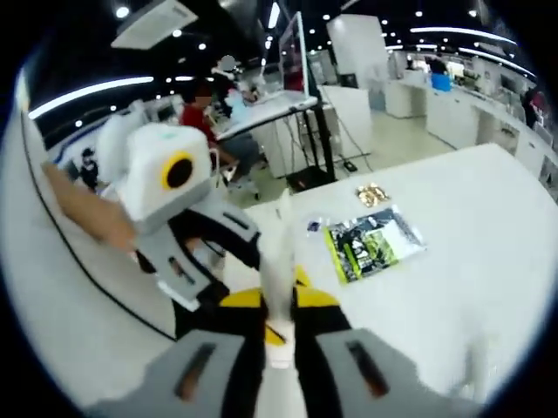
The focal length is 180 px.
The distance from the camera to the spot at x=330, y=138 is 74.0 inches.
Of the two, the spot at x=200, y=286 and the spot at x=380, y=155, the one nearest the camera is the spot at x=200, y=286.
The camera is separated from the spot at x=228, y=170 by 66.6 inches.
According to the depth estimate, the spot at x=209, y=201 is 6.1 inches from the camera.
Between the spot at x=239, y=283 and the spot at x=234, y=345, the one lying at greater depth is the spot at x=239, y=283.
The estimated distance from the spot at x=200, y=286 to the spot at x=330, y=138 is 80.6 inches.
